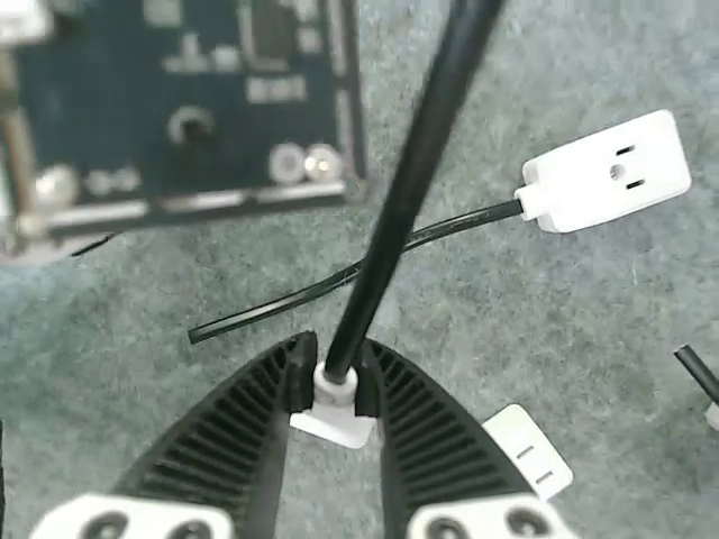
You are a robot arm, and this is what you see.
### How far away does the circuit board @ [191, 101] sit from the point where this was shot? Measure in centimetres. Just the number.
5.4

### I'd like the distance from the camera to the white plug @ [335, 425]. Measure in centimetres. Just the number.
12.5

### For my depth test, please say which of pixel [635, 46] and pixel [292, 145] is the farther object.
pixel [635, 46]

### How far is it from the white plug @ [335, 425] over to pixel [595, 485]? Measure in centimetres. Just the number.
13.6

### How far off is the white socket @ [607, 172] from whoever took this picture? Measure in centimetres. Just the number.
17.3

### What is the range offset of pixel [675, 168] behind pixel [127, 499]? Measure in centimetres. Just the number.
9.9

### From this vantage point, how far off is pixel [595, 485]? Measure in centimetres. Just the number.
20.5

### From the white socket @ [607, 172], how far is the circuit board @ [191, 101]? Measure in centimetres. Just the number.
15.6

